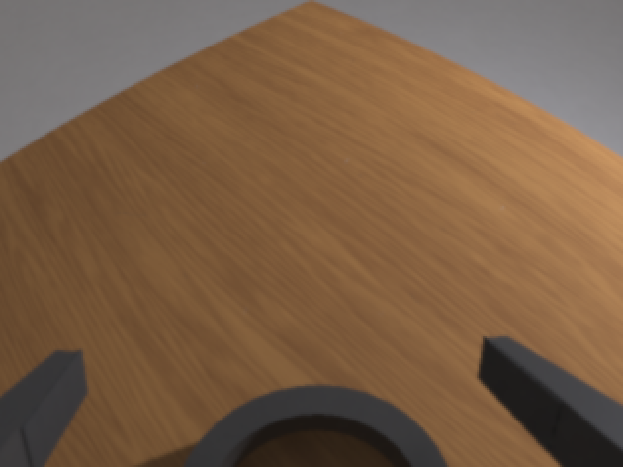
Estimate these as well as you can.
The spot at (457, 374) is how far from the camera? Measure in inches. approximately 8.0 inches
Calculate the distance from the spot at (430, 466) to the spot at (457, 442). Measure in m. approximately 0.033 metres
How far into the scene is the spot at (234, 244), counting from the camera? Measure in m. approximately 0.251 metres
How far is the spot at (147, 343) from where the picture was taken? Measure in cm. approximately 21.5 centimetres
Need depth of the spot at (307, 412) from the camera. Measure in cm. approximately 17.2 centimetres
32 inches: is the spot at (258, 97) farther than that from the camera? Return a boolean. false
